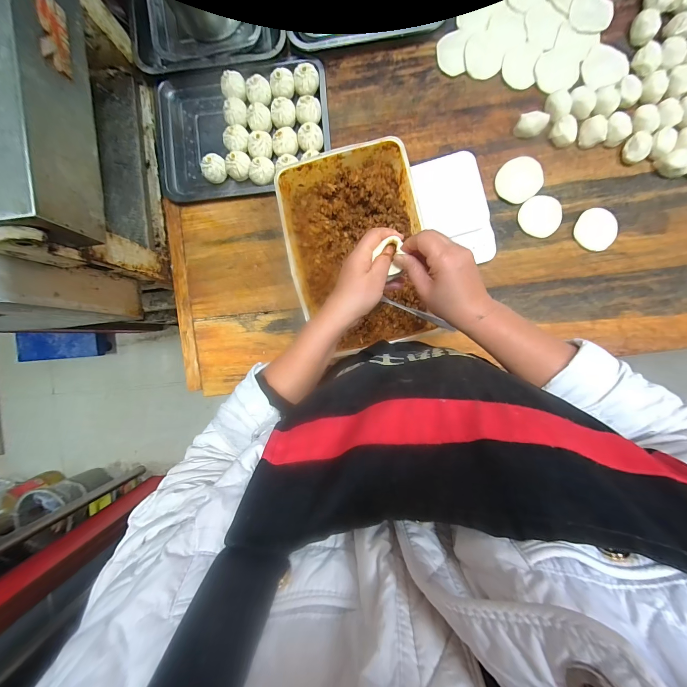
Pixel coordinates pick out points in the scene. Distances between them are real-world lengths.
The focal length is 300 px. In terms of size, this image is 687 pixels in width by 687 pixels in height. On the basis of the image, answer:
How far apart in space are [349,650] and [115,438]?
1833 mm

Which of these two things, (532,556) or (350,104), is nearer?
(532,556)

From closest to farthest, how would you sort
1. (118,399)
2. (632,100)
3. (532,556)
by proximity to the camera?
(532,556)
(632,100)
(118,399)

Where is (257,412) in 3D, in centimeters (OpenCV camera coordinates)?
(-8.7, 6.9, 30.5)

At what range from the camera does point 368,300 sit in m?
0.34

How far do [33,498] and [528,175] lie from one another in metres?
2.02

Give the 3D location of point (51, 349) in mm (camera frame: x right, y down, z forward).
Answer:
(-1385, 29, 1434)

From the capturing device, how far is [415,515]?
142 millimetres

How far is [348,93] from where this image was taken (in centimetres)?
58.8

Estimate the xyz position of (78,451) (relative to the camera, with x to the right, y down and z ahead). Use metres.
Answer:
(-1.335, 0.545, 1.524)

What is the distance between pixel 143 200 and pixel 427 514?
722 mm

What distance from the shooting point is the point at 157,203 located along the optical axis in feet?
2.03

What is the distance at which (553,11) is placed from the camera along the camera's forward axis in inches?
21.93

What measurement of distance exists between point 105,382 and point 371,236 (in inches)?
71.83

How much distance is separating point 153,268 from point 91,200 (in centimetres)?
21.3

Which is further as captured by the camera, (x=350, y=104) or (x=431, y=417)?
(x=350, y=104)

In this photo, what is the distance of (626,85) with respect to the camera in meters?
0.54

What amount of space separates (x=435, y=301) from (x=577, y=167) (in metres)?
0.50

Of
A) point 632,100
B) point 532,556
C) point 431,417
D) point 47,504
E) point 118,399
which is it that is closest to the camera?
point 532,556

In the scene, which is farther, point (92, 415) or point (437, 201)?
point (92, 415)

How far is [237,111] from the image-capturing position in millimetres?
569

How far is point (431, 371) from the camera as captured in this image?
0.24 m

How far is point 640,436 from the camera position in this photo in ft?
0.85
